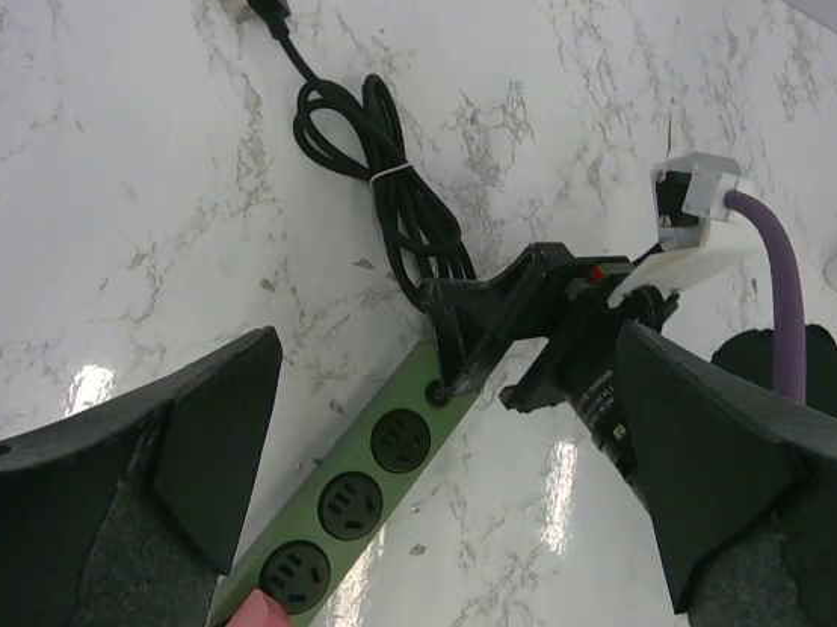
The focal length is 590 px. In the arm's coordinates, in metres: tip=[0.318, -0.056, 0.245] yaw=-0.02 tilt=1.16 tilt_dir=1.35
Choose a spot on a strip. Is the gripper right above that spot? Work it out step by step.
Strip: pixel (357, 484)
Going straight down, the gripper lands at: (296, 382)
Error right in the image ≈ 0.032 m
Error up in the image ≈ -0.057 m
Image right, in the arm's axes = (cos(yaw), sin(yaw)) = (cos(-0.02), sin(-0.02)) = (1.000, -0.020)
Image up, in the arm's axes = (-sin(yaw), cos(yaw)) = (0.020, 1.000)
Move = error right × image right + error up × image up = 0.032 × (1.000, -0.020) + (-0.057) × (0.020, 1.000) = (0.031, -0.058) m
Goal = tip + move = (0.318, -0.056) + (0.031, -0.058) = (0.349, -0.114) m
Length of the move = √(0.031² + (-0.058)²) = 0.066 m
Lined up (within 0.02 m)? 0.066 ≥ 0.02, so no
